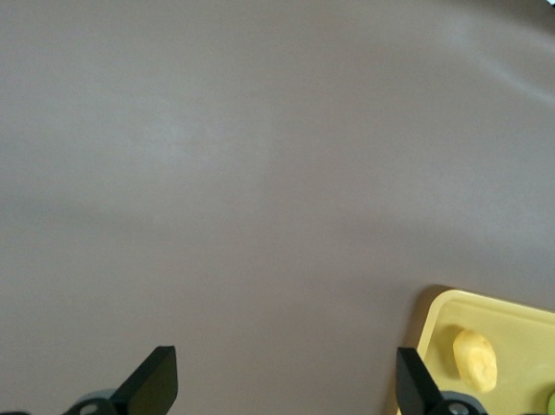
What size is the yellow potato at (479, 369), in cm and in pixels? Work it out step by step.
Real size ≈ 9.1 cm
Endpoints: (466, 329), (487, 392)
Apparent size = √((487 - 466)² + (392 - 329)²) = 66 px
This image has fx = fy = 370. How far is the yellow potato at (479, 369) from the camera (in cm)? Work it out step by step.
Depth = focal length × real size / apparent size = 370 × 9.1 / 66 = 51.0 cm
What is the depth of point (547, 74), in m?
0.515
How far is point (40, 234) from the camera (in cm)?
53.5
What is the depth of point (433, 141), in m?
0.524
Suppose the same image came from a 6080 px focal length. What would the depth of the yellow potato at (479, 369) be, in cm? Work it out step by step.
Depth = focal length × real size / apparent size = 6080 × 9.1 / 66 = 838.3 cm
